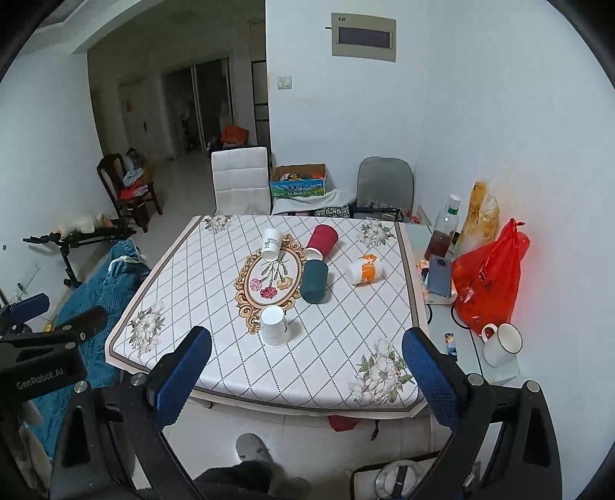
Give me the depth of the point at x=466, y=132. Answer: 78.2 centimeters
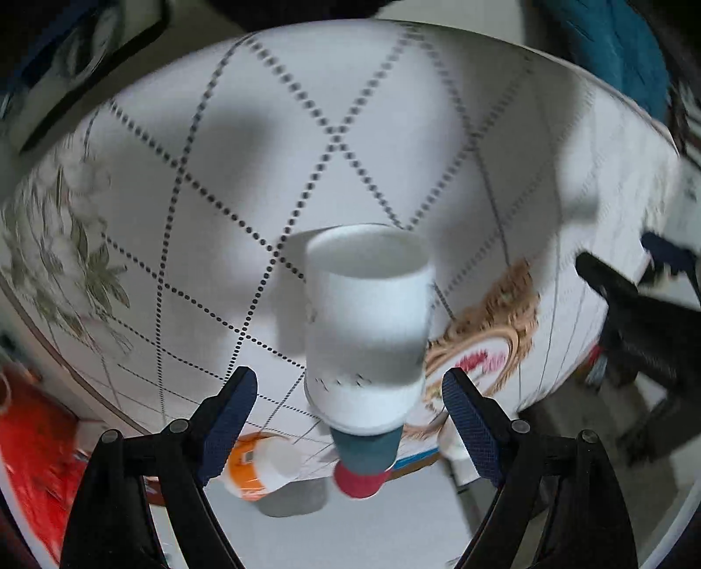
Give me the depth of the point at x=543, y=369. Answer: 45.6 centimeters
